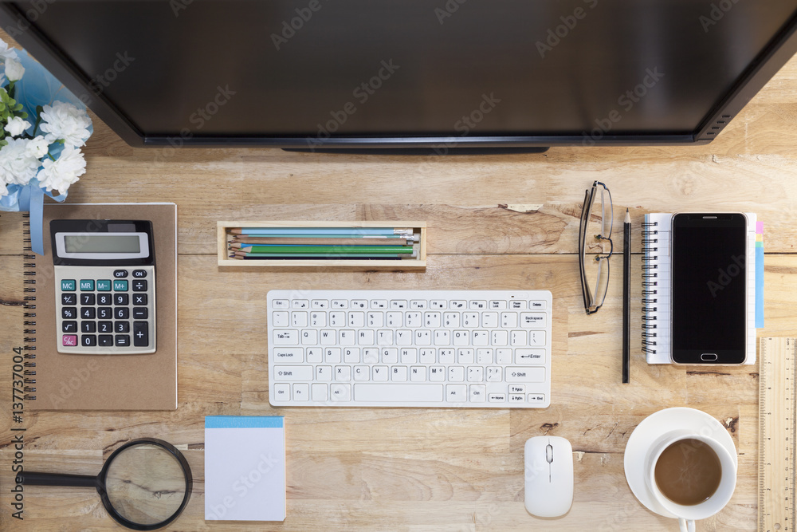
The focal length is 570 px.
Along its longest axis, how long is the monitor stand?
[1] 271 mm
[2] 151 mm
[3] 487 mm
[1] 271 mm
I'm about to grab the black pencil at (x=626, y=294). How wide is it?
8 mm
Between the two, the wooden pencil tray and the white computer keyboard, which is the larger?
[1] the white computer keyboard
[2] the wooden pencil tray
[1] the white computer keyboard
